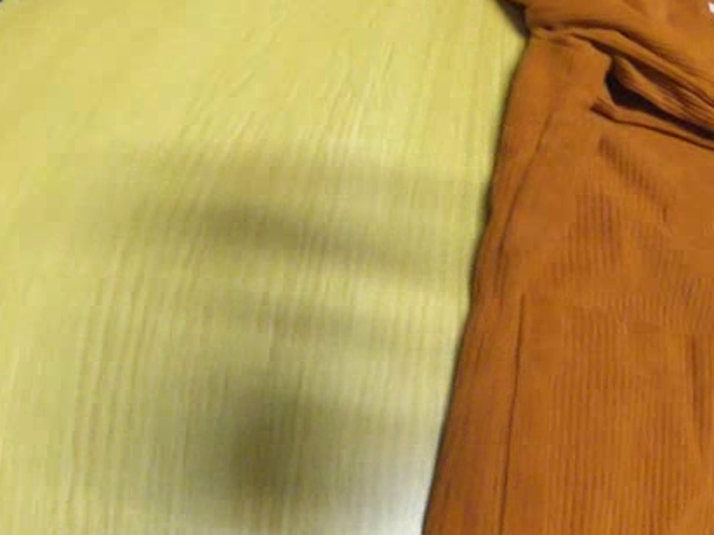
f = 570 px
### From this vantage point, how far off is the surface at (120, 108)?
The camera is 23.6 cm from the surface at (120, 108).

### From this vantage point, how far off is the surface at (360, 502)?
The camera is 15.5 cm from the surface at (360, 502).

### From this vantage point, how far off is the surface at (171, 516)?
The camera is 15.2 cm from the surface at (171, 516).

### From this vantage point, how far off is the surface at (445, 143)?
The camera is 22.8 cm from the surface at (445, 143).

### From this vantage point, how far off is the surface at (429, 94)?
The camera is 24.4 cm from the surface at (429, 94).

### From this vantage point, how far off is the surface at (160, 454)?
The camera is 16.2 cm from the surface at (160, 454).

